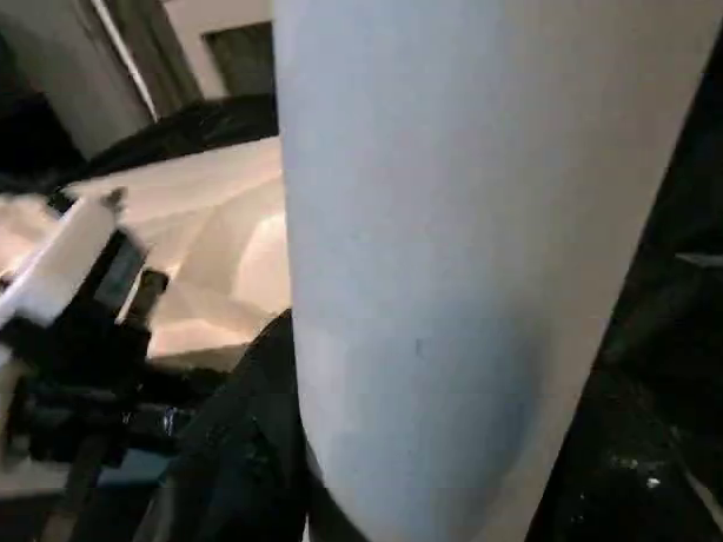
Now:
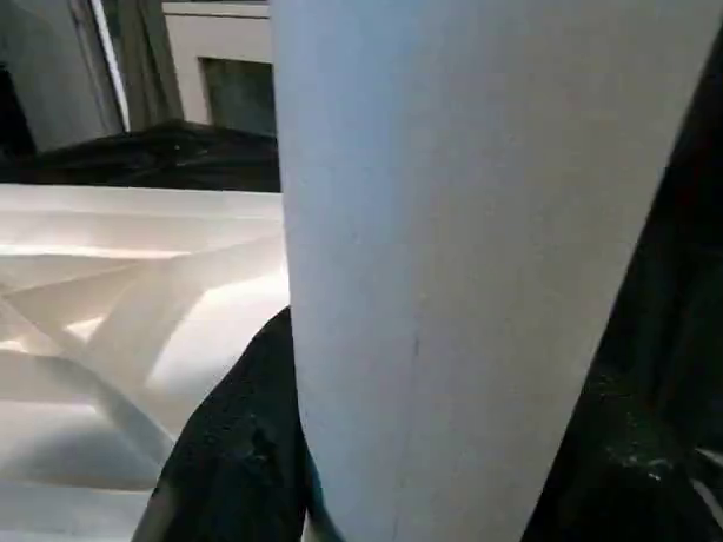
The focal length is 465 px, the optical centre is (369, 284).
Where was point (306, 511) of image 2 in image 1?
on the gripper
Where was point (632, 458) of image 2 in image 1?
on the gripper
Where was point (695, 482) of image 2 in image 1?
on the gripper
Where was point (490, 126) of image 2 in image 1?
out of view
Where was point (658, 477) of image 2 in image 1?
on the gripper
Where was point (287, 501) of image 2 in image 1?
on the gripper
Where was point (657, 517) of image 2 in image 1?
on the gripper
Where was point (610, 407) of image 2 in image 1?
on the gripper
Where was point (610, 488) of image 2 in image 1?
on the gripper
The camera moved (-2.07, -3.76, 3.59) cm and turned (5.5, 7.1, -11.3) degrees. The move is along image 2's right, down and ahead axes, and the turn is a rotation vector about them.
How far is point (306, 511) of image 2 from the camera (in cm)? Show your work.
In image 1: it moves with the camera, so can't triangulate
Depth by eye ≈ 7.7 cm
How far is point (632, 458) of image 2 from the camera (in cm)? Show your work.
In image 1: it moves with the camera, so can't triangulate
Depth by eye ≈ 6.1 cm
